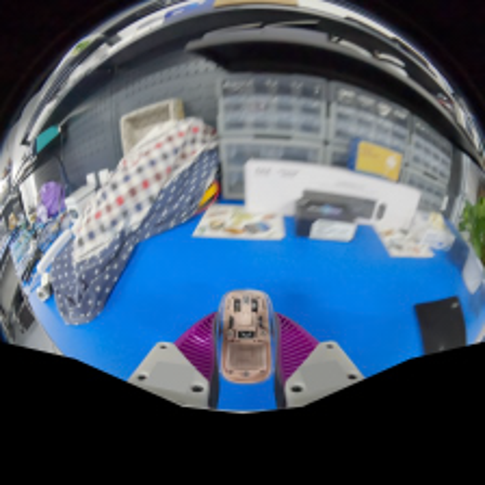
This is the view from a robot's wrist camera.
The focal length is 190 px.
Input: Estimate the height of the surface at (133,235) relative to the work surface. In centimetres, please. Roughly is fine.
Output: 3
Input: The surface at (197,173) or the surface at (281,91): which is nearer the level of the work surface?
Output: surface at (197,173)
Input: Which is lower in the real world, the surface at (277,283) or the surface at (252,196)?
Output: surface at (277,283)
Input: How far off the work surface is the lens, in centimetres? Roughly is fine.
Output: 26
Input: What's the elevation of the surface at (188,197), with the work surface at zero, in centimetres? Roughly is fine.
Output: 7
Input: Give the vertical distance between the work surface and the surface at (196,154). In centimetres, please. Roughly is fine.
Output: 16
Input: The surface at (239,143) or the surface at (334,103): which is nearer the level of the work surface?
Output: surface at (239,143)
